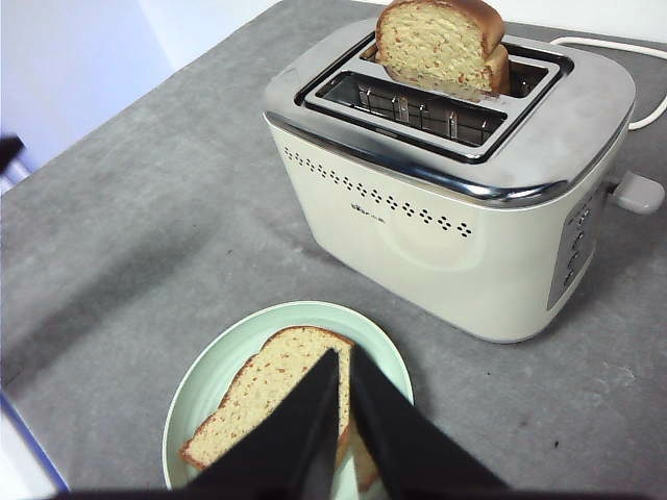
Question: Which is the closer of the two, the spot at (398, 416) or the toaster seen at (448, 230)?
Answer: spot at (398, 416)

Question: Report the depth value at the plate seen at (210, 376). (Unit: mm) Leave out the unit.
Answer: 417

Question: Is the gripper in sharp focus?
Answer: No, the dark gripper at the bottom looks blurry.

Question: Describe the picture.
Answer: A cream toaster with bread sticking out of one slot stands on a grey surface behind a pale green plate of sliced bread, with a dark gripper reaching over the plate.

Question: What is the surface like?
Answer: It is a grey, slightly mottled tabletop or counter.

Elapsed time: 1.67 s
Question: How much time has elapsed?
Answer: 1.67 s

